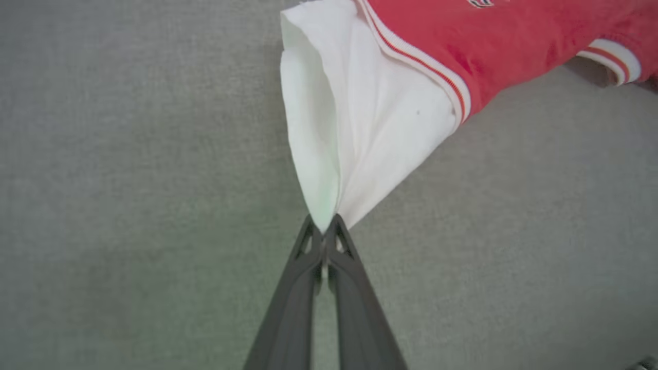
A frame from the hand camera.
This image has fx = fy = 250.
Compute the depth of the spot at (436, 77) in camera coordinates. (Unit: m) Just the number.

0.145

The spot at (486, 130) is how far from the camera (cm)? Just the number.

17.5

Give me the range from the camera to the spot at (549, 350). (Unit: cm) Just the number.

16.1

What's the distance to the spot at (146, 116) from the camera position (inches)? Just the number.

6.0

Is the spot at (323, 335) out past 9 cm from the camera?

Yes.

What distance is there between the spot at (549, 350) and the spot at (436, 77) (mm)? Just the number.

198

